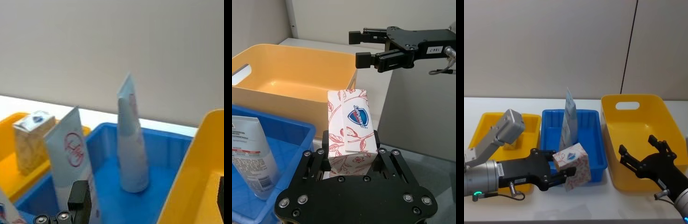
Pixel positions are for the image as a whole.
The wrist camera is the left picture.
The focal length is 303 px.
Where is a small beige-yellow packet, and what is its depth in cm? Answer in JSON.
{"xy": [33, 141], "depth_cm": 44.1}
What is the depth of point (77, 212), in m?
0.154
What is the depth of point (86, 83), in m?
0.663
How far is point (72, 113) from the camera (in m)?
0.315
